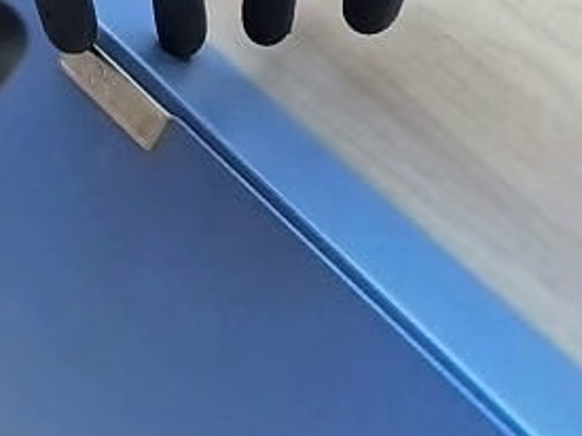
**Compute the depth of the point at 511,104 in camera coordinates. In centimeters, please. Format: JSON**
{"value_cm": 19.3}

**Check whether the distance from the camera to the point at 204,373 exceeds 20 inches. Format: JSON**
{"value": false}

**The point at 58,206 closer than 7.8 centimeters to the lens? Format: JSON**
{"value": false}

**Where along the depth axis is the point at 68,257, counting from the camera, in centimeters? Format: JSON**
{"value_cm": 17.6}

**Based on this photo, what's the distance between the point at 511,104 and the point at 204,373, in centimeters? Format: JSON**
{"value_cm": 10.7}

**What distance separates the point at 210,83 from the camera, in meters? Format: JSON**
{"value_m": 0.167}

